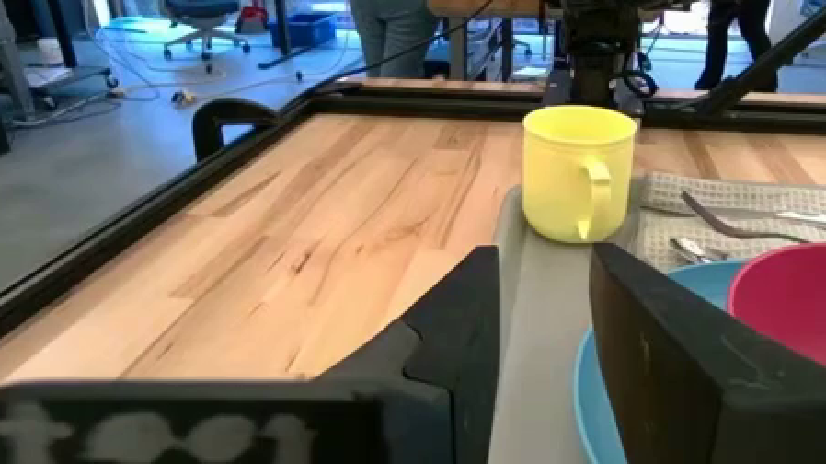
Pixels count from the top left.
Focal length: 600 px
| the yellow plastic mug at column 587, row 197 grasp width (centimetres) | 7.9 |
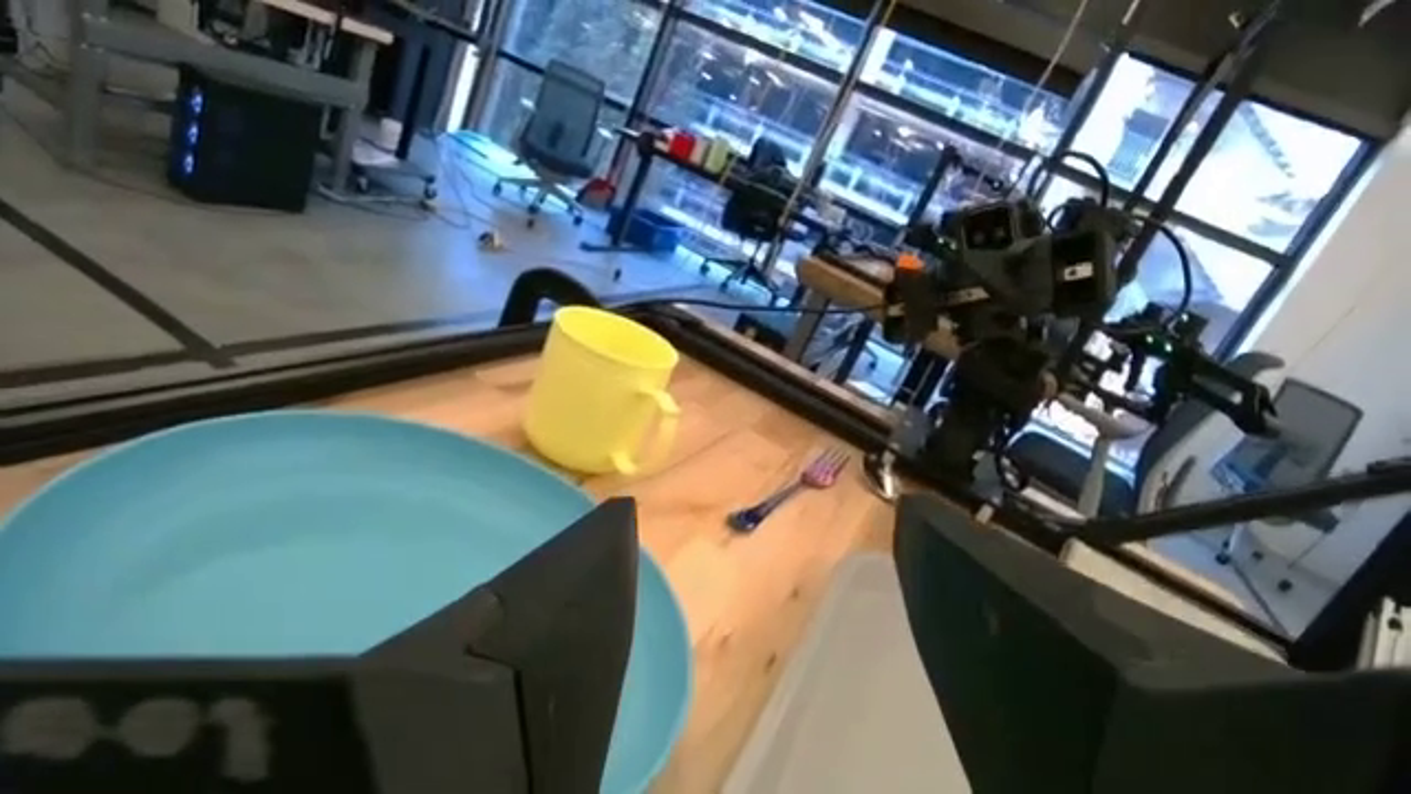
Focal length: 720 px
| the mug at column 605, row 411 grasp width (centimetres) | 9.9 |
